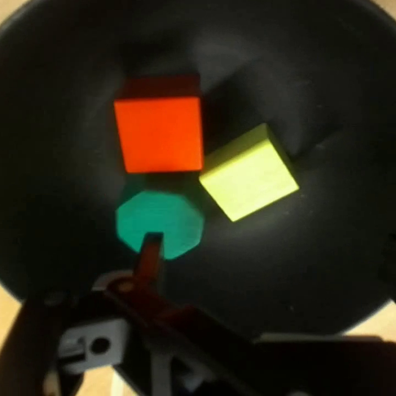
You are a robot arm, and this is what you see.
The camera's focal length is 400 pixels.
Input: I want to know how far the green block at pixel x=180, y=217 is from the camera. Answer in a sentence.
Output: It's 17.3cm away.
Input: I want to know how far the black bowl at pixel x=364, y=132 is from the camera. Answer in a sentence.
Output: It's 17.0cm away.
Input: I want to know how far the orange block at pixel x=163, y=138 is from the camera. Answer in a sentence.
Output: It's 15.7cm away.
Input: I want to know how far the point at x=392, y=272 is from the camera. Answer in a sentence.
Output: It's 15.2cm away.
